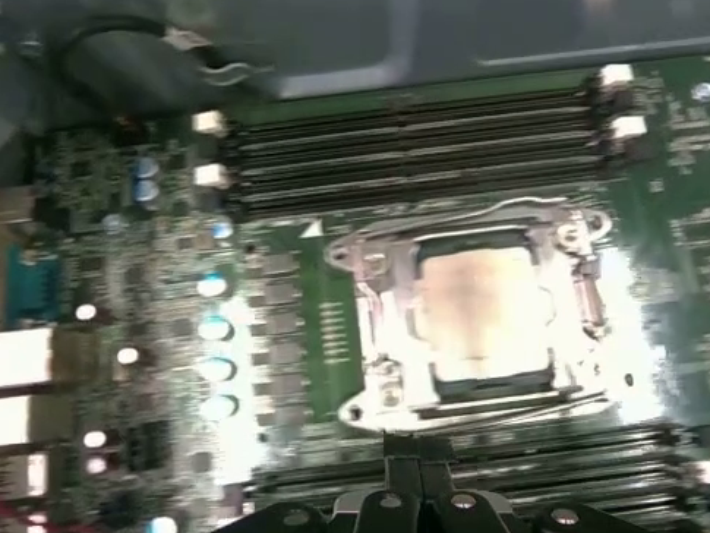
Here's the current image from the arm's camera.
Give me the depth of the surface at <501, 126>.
about 21.5cm
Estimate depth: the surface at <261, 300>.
about 21.0cm
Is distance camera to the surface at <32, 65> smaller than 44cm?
yes
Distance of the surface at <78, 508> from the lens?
about 20.2cm
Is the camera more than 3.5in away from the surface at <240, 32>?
yes
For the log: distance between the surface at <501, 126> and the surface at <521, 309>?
about 7.0cm
